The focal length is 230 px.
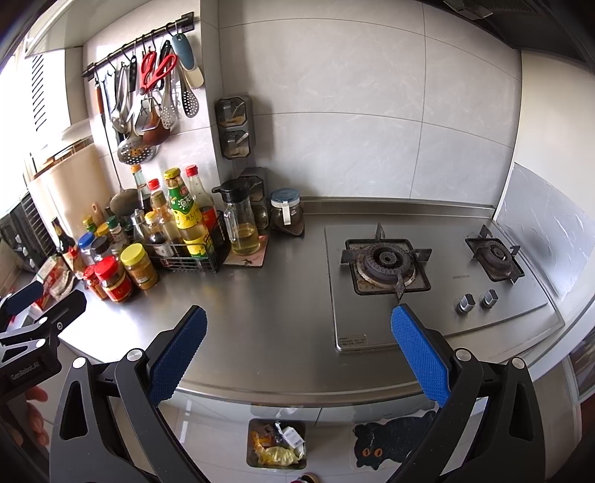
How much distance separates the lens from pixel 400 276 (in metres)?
0.451

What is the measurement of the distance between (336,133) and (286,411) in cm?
78.7

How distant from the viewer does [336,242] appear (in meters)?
0.619

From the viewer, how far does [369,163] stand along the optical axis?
66.0cm

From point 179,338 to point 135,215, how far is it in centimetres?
55.9

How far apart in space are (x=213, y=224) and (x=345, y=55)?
58.7cm

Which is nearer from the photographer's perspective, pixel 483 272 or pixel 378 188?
pixel 483 272

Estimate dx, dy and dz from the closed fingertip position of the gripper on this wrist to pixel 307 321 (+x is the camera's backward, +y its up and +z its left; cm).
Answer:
(-31.4, -11.8, -2.0)

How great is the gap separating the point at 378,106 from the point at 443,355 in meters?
0.673

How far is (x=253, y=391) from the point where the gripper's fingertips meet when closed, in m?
0.303

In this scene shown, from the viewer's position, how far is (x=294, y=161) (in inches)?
26.24

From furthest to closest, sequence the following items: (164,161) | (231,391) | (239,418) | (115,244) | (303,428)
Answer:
1. (239,418)
2. (303,428)
3. (164,161)
4. (115,244)
5. (231,391)

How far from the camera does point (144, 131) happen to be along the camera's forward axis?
1.350 feet

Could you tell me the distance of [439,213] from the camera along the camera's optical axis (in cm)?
72.9

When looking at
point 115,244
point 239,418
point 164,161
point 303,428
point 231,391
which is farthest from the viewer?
point 239,418

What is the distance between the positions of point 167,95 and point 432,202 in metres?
0.884

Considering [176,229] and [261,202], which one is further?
[261,202]

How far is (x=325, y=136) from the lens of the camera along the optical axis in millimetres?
614

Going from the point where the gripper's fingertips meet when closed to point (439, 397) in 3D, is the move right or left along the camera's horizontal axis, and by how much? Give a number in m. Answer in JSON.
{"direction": "right", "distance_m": 0.050}

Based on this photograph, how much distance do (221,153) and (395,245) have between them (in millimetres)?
527

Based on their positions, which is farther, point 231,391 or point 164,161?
point 164,161

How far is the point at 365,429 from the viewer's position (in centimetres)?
79.1

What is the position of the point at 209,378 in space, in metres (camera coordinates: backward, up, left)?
(-0.342, -0.243, 0.158)

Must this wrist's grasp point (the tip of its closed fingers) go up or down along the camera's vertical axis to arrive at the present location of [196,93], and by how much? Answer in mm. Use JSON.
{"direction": "up", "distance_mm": 392}

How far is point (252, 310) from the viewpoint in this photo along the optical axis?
467 millimetres

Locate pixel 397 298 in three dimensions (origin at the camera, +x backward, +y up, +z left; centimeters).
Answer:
(-45.8, -11.8, -22.1)

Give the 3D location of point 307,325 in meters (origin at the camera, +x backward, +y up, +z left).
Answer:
(-0.435, -0.161, -0.021)
